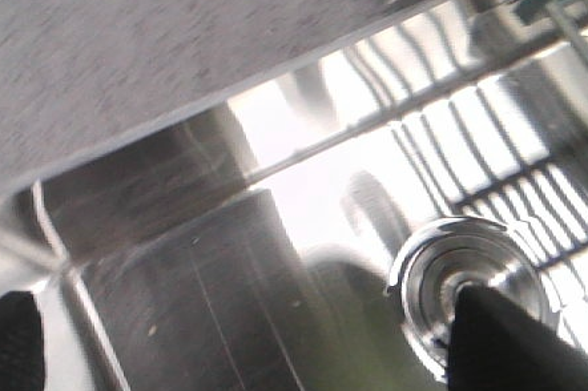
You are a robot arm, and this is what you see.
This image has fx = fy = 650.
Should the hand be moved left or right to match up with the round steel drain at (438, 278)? Right.
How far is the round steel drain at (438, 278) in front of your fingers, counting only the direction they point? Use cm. 33.5 cm.
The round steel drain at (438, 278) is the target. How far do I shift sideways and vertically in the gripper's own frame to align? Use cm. 15.1 cm right, then 19.4 cm down.
